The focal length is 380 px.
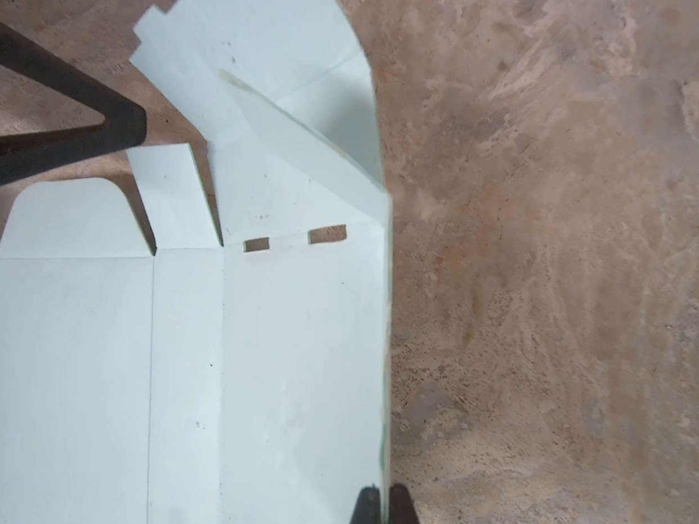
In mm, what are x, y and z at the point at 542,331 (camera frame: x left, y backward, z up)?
(-85, -158, -29)

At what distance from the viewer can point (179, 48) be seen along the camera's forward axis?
153mm

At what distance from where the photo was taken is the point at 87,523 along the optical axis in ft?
0.617

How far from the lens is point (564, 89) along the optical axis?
0.559 feet

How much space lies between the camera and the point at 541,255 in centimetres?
16.3

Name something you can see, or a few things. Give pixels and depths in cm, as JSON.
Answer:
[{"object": "box", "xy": [91, 367], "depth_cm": 19.9}]

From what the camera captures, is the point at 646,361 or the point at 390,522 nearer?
the point at 390,522

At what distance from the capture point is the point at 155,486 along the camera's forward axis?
180 millimetres

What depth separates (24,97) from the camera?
0.797 ft

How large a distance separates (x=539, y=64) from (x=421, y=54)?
55mm

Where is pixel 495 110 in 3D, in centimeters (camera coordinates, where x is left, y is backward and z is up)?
(-6.9, -17.7, 6.5)

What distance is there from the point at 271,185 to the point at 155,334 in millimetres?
95

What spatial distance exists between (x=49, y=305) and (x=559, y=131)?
0.268 metres

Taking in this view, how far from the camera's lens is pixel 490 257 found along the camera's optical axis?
16.8 cm

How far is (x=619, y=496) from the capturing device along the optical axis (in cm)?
14.1

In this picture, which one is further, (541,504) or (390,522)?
(541,504)

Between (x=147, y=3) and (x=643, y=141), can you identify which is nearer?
(x=643, y=141)

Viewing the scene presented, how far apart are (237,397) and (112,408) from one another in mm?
75
